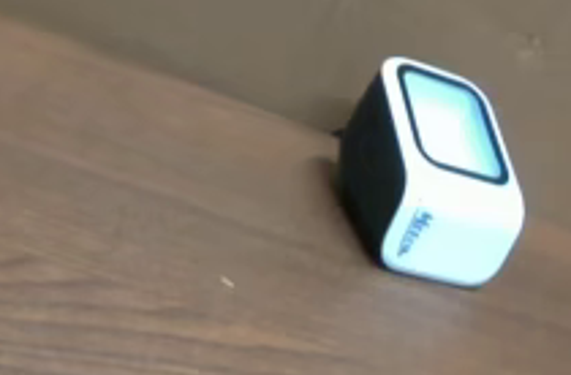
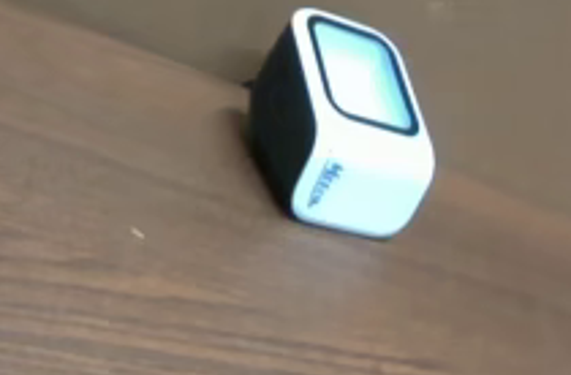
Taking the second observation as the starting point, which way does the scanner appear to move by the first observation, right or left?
right
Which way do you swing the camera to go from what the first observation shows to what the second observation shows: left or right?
right
